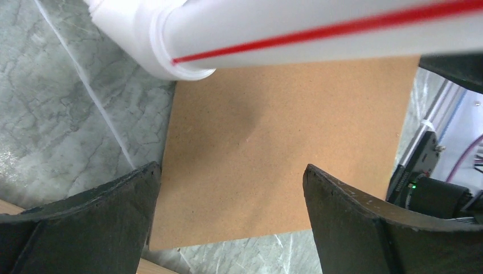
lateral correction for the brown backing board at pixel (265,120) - right by 1.0in
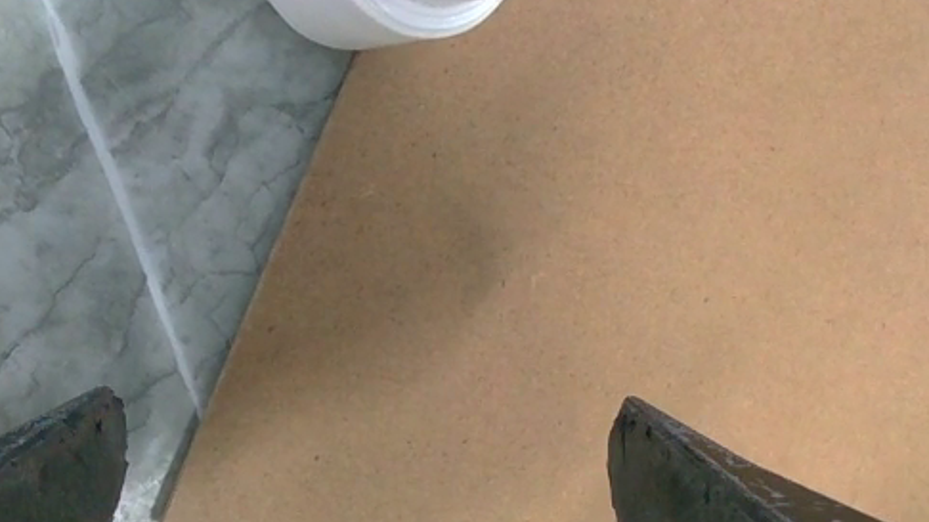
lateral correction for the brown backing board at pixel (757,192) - right by 3.9in
